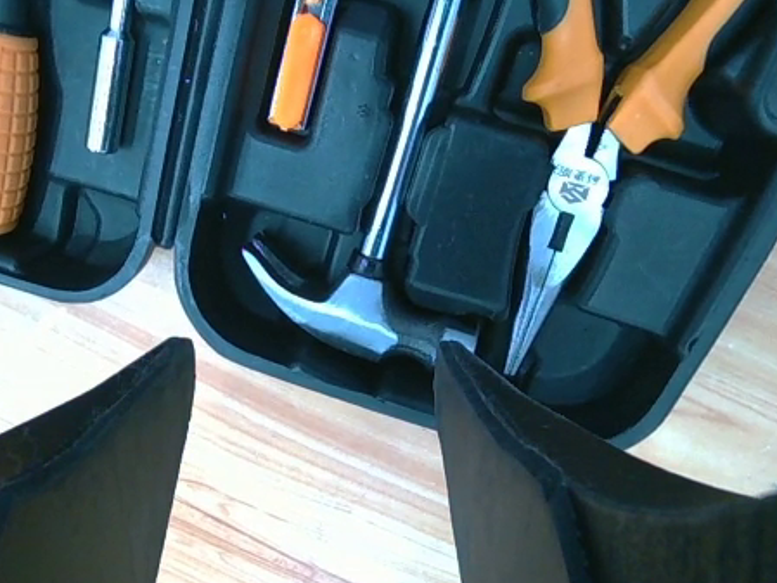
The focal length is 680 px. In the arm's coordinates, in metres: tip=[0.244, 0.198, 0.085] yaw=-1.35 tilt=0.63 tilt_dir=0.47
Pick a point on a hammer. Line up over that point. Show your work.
Hammer: at (364, 317)
Spot straight below the gripper: (347, 294)
Error right in the picture ≈ 0.005 m
Error up in the picture ≈ -0.007 m
Picture right, in the arm's axes = (cos(yaw), sin(yaw)) = (cos(-1.35), sin(-1.35)) = (0.219, -0.976)
Picture up, in the arm's axes = (-sin(yaw), cos(yaw)) = (0.976, 0.219)
Move = error right × picture right + error up × picture up = 0.005 × (0.219, -0.976) + (-0.007) × (0.976, 0.219) = (-0.006, -0.006) m
Goal = tip + move = (0.244, 0.198) + (-0.006, -0.006) = (0.238, 0.192) m
Distance to move = √((-0.006)² + (-0.006)²) = 0.008 m
Lined up before the move (within 0.02 m)? 0.008 < 0.02, so yes
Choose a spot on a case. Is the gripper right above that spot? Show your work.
Case: at (201, 177)
Spot straight below the gripper: (347, 294)
Error right in the picture ≈ -0.039 m
Error up in the picture ≈ 0.034 m
Picture right, in the arm's axes = (cos(yaw), sin(yaw)) = (cos(-1.35), sin(-1.35)) = (0.219, -0.976)
Picture up, in the arm's axes = (-sin(yaw), cos(yaw)) = (0.976, 0.219)
Move = error right × picture right + error up × picture up = -0.039 × (0.219, -0.976) + 0.034 × (0.976, 0.219) = (0.025, 0.046) m
Goal = tip + move = (0.244, 0.198) + (0.025, 0.046) = (0.269, 0.244) m
Distance to move = √(0.025² + 0.046²) = 0.052 m
Lined up (within 0.02 m)? 0.052 ≥ 0.02, so no
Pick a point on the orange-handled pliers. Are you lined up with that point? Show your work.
Orange-handled pliers: at (641, 113)
Spot straight below the gripper: (347, 294)
Error right in the picture ≈ 0.073 m
Error up in the picture ≈ 0.052 m
Picture right, in the arm's axes = (cos(yaw), sin(yaw)) = (cos(-1.35), sin(-1.35)) = (0.219, -0.976)
Picture up, in the arm's axes = (-sin(yaw), cos(yaw)) = (0.976, 0.219)
Move = error right × picture right + error up × picture up = 0.073 × (0.219, -0.976) + 0.052 × (0.976, 0.219) = (0.067, -0.060) m
Goal = tip + move = (0.244, 0.198) + (0.067, -0.060) = (0.311, 0.138) m
Distance to move = √(0.067² + (-0.060)²) = 0.090 m
Lined up (within 0.02 m)? 0.090 ≥ 0.02, so no
